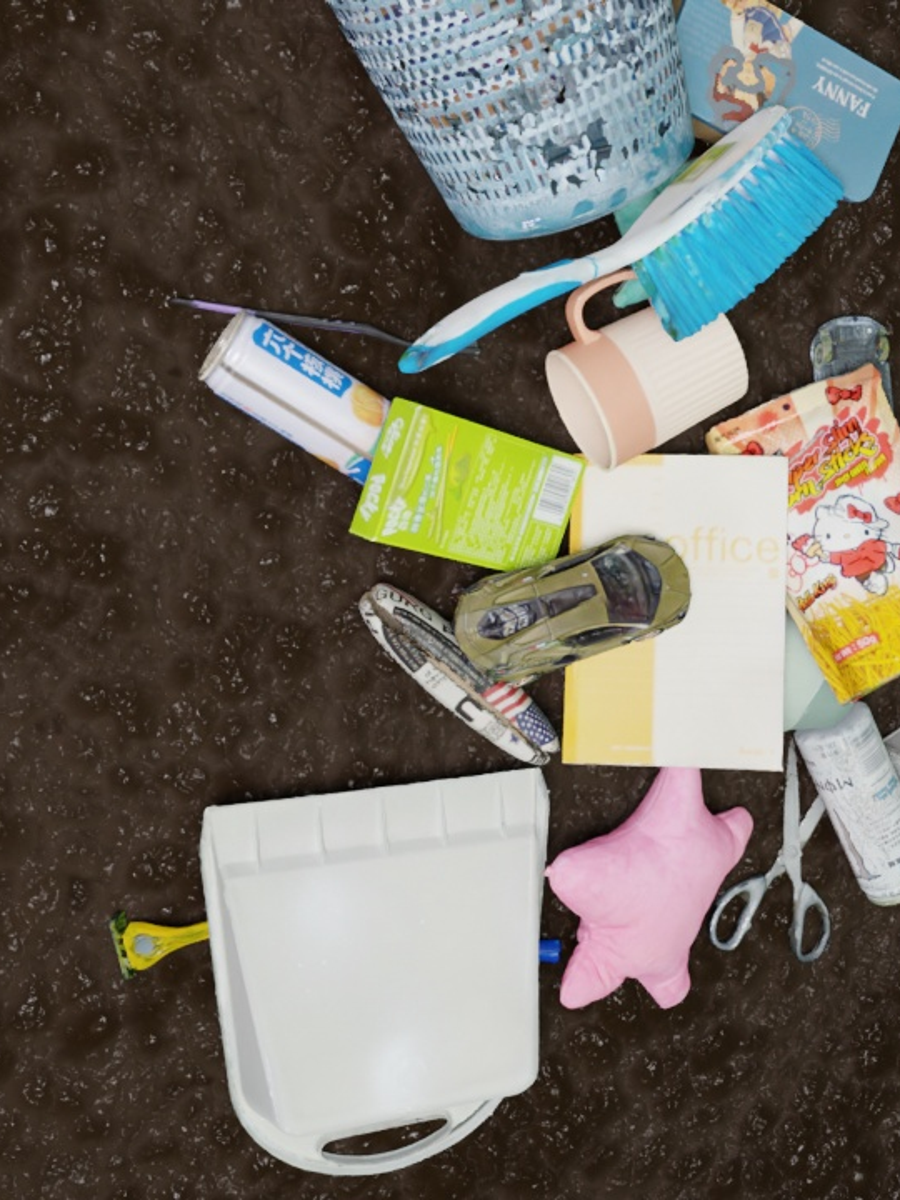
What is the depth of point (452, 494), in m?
0.94
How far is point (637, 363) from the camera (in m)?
0.94
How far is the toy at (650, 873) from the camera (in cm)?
104.9
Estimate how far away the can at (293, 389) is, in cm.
92.4
